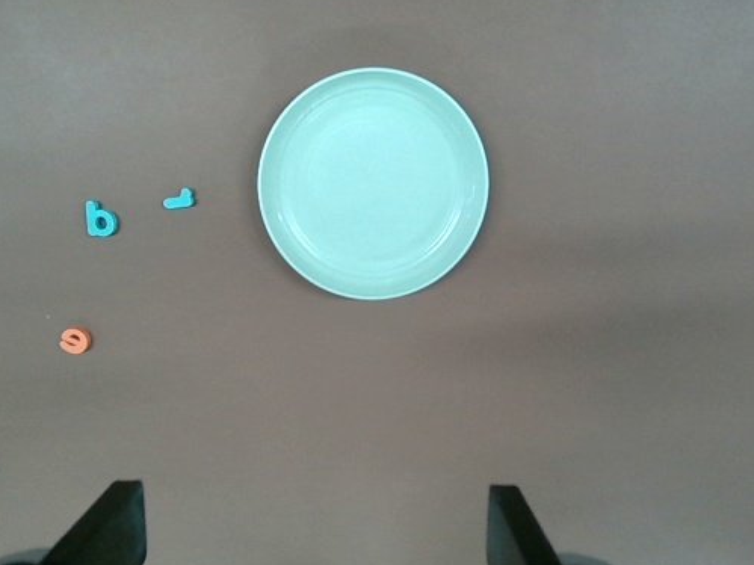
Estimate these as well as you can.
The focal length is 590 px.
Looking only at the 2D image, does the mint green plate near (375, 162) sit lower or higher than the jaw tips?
Higher

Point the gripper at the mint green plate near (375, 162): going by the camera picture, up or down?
Up

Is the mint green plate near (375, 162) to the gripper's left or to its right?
Right

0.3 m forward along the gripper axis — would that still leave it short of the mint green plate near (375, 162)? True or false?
True

